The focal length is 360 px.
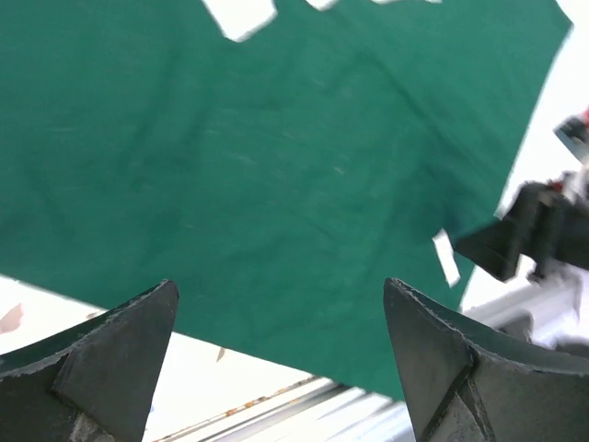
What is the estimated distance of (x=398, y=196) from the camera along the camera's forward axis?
0.39m

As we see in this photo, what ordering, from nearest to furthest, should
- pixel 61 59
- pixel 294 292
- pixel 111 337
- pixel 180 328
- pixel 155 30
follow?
1. pixel 111 337
2. pixel 61 59
3. pixel 155 30
4. pixel 180 328
5. pixel 294 292

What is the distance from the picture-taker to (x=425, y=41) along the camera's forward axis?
378 millimetres

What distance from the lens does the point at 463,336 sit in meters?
0.09

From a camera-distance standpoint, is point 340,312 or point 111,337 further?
point 340,312

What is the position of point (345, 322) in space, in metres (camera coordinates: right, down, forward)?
(0.046, 0.101, 0.367)

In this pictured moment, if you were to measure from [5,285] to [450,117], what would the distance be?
438 millimetres

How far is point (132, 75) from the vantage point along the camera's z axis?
235 mm

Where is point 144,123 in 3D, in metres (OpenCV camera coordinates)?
(-0.107, -0.068, 0.243)

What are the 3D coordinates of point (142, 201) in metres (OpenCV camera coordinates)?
(-0.110, -0.016, 0.248)

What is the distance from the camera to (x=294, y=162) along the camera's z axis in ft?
1.02

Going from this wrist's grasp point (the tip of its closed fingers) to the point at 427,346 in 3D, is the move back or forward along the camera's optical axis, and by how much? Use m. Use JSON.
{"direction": "back", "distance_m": 0.048}

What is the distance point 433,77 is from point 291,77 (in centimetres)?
18.2

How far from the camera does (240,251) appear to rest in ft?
0.96

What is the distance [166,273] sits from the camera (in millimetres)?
264

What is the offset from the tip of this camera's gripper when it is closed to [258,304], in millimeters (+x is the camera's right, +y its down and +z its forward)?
(-28, 45, 161)

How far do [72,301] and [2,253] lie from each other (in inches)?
1.93

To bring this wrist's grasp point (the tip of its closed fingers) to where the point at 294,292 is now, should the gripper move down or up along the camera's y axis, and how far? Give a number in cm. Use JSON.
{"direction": "down", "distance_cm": 3.8}

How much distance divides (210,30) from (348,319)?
0.29 metres

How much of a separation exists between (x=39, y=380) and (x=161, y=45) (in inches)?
9.30

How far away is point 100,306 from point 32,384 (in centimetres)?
20.0

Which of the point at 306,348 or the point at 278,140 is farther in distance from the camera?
the point at 306,348

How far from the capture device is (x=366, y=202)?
0.36 metres

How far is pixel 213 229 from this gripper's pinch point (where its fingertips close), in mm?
145

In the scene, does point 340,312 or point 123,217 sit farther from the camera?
point 340,312

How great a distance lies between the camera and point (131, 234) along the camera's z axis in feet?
0.81

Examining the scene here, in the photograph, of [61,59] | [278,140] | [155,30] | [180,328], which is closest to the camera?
[61,59]
